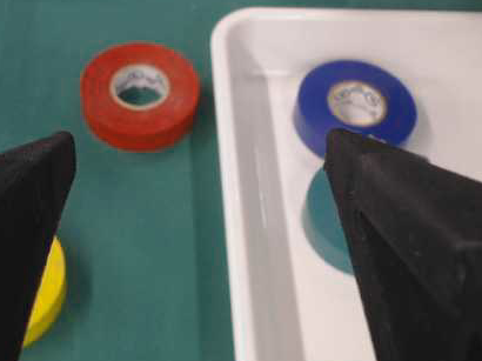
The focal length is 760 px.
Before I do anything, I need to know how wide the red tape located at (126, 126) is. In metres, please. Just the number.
0.070
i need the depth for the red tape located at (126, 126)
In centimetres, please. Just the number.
44.4
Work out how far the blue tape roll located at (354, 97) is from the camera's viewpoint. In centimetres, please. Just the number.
45.9
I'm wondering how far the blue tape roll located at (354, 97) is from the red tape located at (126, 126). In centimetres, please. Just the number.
13.7
